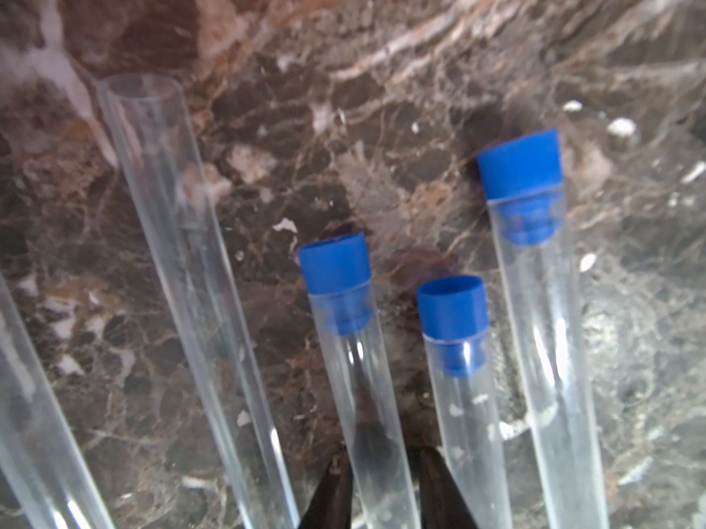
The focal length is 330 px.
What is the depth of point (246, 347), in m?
0.09
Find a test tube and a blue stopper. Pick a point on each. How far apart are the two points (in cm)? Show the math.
Test tube: pixel (334, 262), depth: about 7.5 cm
Blue stopper: pixel (520, 166), depth: about 6.8 cm
Gap across the image: about 4.4 cm
Depth gap = 7.5 - 6.8 = 0.7 cm
Straight-line distance = sqrt(gap across the image^2 + depth gap^2) = sqrt(4.4^2 + 0.7^2) = 4.5 cm
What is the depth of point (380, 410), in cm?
8.9
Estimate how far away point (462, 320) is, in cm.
7.5
